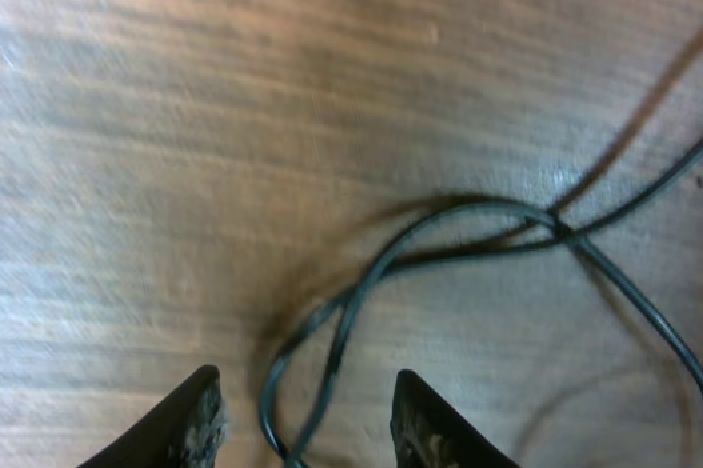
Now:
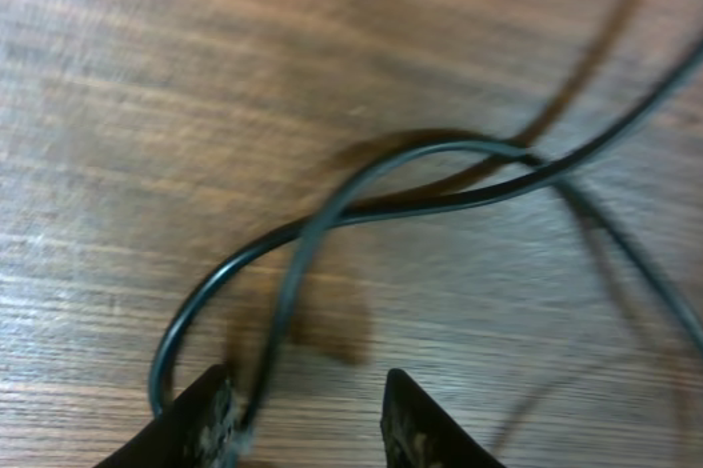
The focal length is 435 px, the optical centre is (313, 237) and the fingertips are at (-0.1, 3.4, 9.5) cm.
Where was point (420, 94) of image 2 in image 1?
[465, 162]
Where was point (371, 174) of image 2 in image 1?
[413, 233]
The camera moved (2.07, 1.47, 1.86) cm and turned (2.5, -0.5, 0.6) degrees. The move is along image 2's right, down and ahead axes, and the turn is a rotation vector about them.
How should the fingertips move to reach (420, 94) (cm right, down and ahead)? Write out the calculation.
Same point in image 1: (465, 162)
Lens distortion: small
Without the rotation = (465, 162) rotated by (-2.5, 0.5, -0.6) degrees = (468, 180)
Disparity in y = 180 - 94 = 86 px
Pixels from centre = 180 - 237 = -57 px
Depth = (focal length * move down - pixels from centre * move ahead) / disparity = (435 * 1.47 - (-57) * 1.86) / 86 = (639.45 - (-106.02)) / 86 = 745.47 / 86 = 8.7 cm
Right of the camera = (x - centre x) * depth / focal length = (420 - 313) * 8.7 / 435 = 2.1 cm
Down from the camera = (y - centre y) * depth / focal length = (94 - 237) * 8.7 / 435 = -2.9 cm
Offset = (right, down, depth) - fingertips = (2.1, -2.9, 8.7) - (-0.1, 3.4, 9.5) = (2.2, -6.3, -0.8) cm
If I closed now, would that point be between the fingertips? no
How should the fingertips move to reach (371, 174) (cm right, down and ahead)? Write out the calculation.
Same point in image 1: (413, 233)
Lens distortion: small
Without the rotation = (413, 233) rotated by (-2.5, 0.5, -0.6) degrees = (417, 251)
Disparity in y = 251 - 174 = 77 px
Pixels from centre = 251 - 237 = 14 px
Depth = (focal length * move down - pixels from centre * move ahead) / disparity = (435 * 1.47 - 14 * 1.86) / 77 = (639.45 - 26.04) / 77 = 613.41 / 77 = 8.0 cm
Right of the camera = (x - centre x) * depth / focal length = (371 - 313) * 8.0 / 435 = 1.1 cm
Down from the camera = (y - centre y) * depth / focal length = (174 - 237) * 8.0 / 435 = -1.2 cm
Offset = (right, down, depth) - fingertips = (1.1, -1.2, 8.0) - (-0.1, 3.4, 9.5) = (1.2, -4.6, -1.5) cm
If I closed now, would that point be between the fingertips? no
